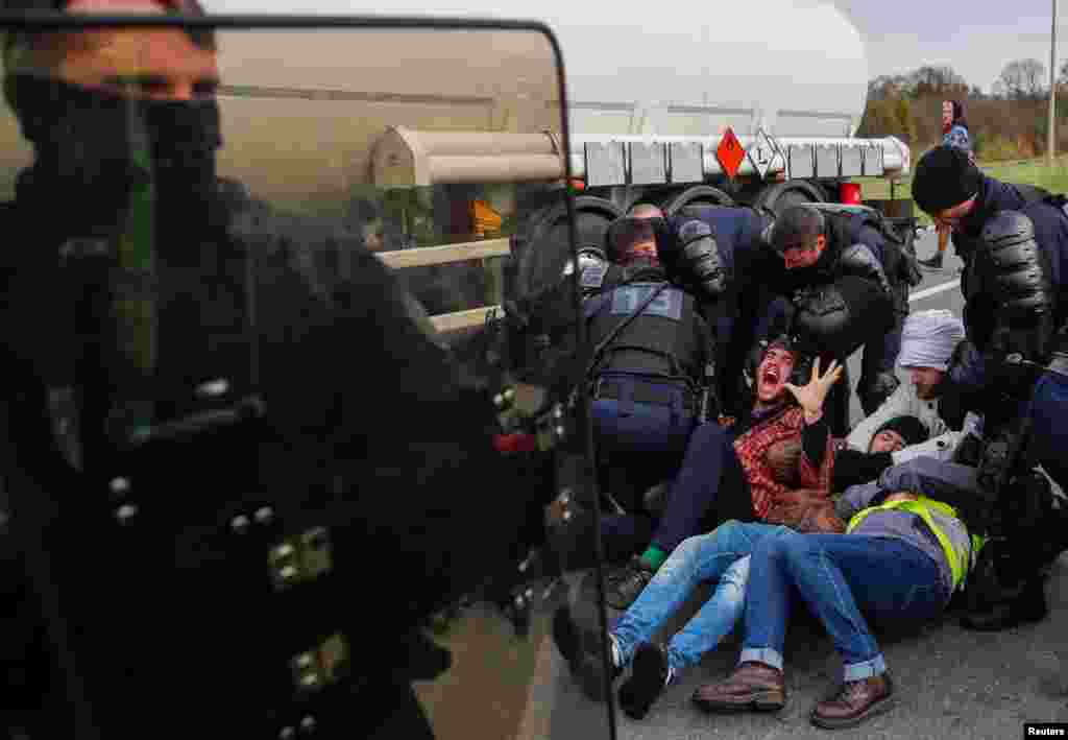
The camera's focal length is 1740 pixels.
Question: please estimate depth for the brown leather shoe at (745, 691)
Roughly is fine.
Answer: Approximately 4.7 meters.

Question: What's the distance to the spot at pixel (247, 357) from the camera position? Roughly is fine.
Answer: Approximately 3.0 meters.

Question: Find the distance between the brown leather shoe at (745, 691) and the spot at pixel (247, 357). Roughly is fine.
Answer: Approximately 2.3 meters.

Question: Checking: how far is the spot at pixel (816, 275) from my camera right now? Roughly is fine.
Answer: Approximately 6.4 meters.

